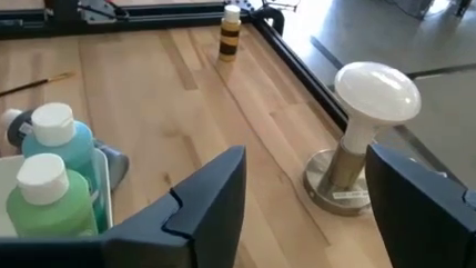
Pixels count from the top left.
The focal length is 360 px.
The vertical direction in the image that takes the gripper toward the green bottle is down.
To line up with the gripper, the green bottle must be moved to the right in this image.
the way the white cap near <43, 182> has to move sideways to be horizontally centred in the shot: right.
